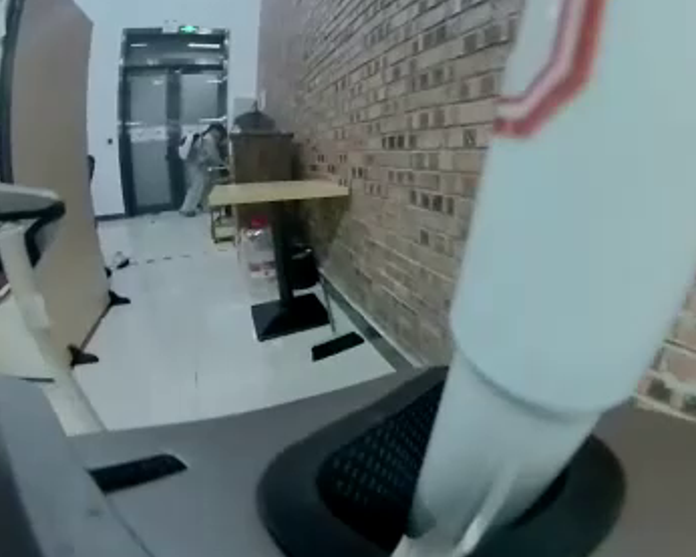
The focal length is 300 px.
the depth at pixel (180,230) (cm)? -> 407.4 cm.
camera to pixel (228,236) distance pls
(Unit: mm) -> That's 3474 mm.
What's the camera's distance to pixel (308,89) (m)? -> About 1.852 m from the camera.
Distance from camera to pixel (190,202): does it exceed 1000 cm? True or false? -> False.
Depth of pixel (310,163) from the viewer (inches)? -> Somewhere near 79.4 in.
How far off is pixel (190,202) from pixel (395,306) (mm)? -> Looks like 4714 mm.
